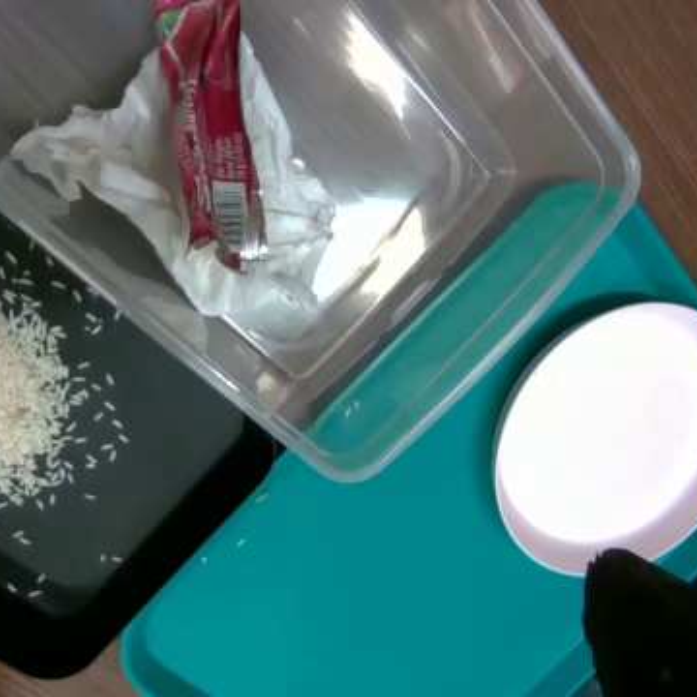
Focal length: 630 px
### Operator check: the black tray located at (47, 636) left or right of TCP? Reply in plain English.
From the hand's current position, the black tray located at (47, 636) is to the left.

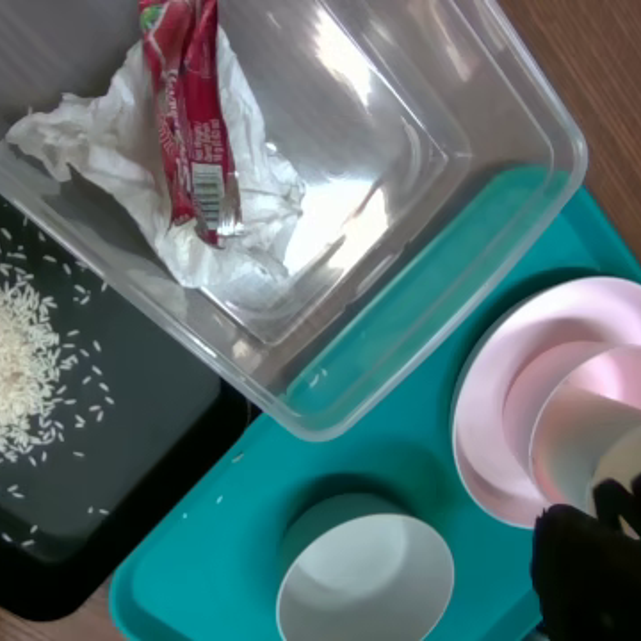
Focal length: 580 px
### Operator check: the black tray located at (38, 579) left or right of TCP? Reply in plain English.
From the hand's current position, the black tray located at (38, 579) is to the left.

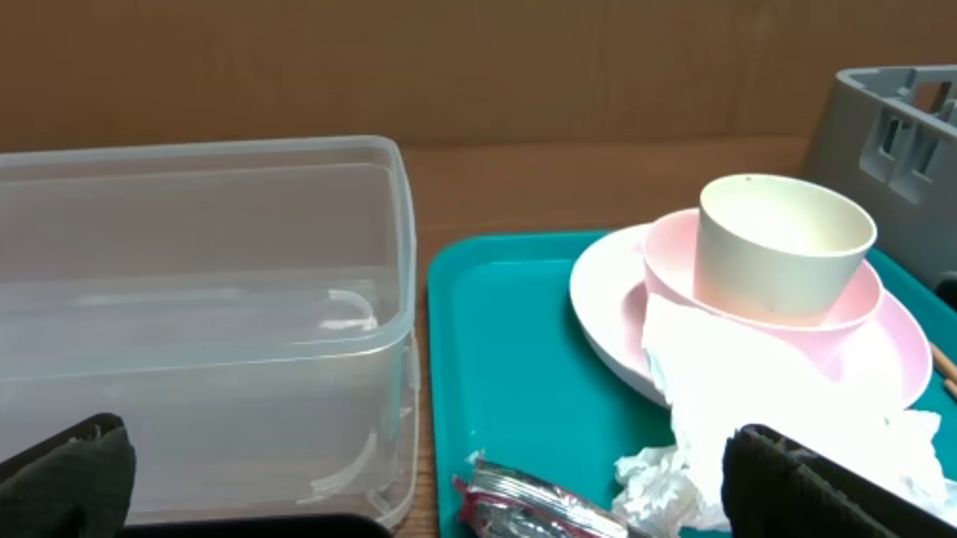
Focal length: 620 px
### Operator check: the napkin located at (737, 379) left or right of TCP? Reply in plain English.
From the hand's current position, the napkin located at (737, 379) is to the right.

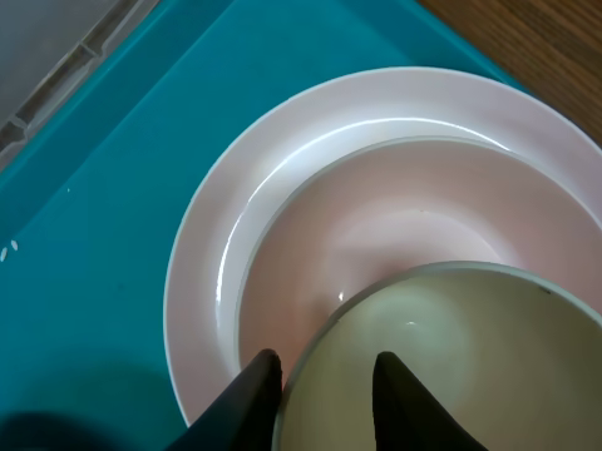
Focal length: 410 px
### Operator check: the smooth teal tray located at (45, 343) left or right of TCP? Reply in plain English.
From the hand's current position, the smooth teal tray located at (45, 343) is to the left.

